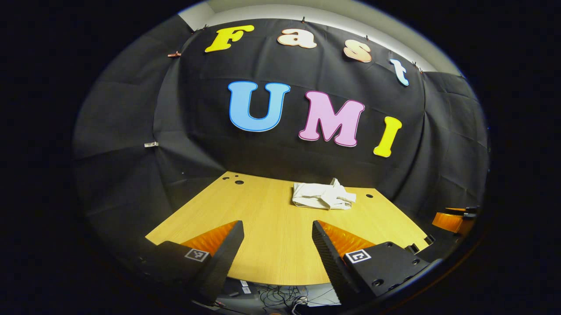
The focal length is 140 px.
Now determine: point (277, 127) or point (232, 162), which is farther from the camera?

Point (232, 162)

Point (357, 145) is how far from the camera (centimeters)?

Approximately 77.0 centimetres

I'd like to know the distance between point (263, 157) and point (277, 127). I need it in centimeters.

Approximately 21.6 centimetres

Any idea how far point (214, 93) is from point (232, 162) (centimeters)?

Approximately 47.9 centimetres

